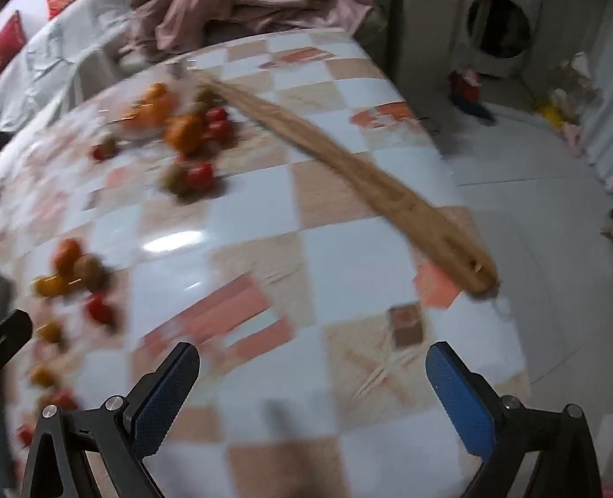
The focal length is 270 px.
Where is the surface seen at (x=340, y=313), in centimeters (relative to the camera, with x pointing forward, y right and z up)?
(14.3, 1.8, -3.5)

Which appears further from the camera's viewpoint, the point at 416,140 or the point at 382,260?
the point at 416,140

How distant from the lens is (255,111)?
0.22 m

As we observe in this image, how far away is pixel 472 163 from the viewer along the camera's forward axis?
0.89m

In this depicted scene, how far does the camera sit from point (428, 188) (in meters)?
0.17

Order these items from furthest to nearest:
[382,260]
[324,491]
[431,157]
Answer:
[431,157]
[382,260]
[324,491]

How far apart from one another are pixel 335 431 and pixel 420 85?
143.4cm

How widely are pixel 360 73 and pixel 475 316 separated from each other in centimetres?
26.9

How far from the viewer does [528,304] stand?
62.8 centimetres

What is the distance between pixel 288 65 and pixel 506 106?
1.60 meters

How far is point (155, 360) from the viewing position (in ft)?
0.45

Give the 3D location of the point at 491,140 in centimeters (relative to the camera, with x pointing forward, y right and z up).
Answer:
(94.9, 83.4, 51.4)

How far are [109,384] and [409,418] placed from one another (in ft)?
0.62

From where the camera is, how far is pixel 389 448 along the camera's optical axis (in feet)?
0.35

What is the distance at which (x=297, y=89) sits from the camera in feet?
0.81

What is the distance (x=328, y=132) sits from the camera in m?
0.21

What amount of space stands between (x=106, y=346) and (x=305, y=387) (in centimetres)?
14.1

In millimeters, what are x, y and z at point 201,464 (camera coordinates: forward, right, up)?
(107, -60, -119)

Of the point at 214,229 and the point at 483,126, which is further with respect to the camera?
the point at 483,126

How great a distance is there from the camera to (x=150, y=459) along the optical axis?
10.7 cm

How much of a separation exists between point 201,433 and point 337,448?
0.07m

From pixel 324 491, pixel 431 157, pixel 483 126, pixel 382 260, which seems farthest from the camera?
pixel 483 126

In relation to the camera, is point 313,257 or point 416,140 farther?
point 416,140
